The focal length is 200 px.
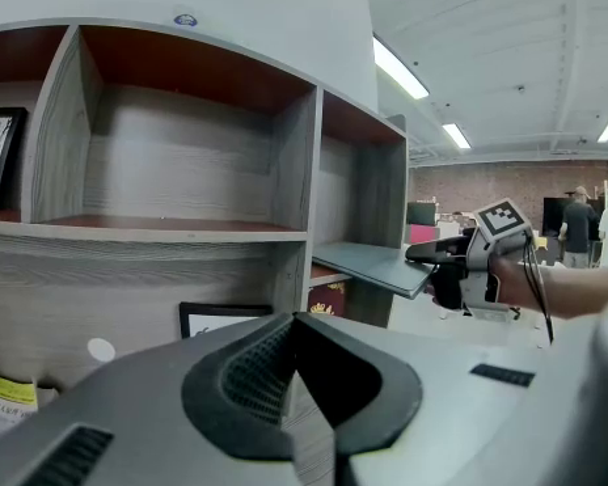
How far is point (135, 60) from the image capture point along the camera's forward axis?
0.419 feet

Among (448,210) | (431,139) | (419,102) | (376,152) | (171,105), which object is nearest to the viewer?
(171,105)

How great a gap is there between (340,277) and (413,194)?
5.62 metres

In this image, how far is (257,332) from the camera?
9.3 centimetres

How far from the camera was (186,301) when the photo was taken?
29.7 cm

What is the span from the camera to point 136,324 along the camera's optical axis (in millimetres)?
254

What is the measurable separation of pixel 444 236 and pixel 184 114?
2546 mm

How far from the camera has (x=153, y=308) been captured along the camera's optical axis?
26.7 centimetres

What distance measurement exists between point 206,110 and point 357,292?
51.4 cm

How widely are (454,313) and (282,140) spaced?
2843mm

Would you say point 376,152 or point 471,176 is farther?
point 471,176

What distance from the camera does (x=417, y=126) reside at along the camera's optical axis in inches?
121.29

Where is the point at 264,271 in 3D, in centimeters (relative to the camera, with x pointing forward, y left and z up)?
(36.2, 7.3, -5.4)

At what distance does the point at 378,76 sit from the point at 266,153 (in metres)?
2.70

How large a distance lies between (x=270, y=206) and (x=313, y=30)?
0.46 meters

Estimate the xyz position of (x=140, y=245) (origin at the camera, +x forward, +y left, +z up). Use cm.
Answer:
(23.5, 23.4, -1.2)

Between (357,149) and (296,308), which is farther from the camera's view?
(357,149)

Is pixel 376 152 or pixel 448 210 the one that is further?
pixel 448 210

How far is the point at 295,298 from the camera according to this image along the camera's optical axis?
28.0 centimetres

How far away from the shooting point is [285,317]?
0.11 meters

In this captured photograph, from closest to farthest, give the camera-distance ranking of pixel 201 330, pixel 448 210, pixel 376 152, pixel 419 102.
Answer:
pixel 201 330, pixel 376 152, pixel 419 102, pixel 448 210

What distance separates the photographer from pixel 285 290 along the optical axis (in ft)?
0.99

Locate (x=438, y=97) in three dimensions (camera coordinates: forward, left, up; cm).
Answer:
(210.4, -202.0, 202.0)
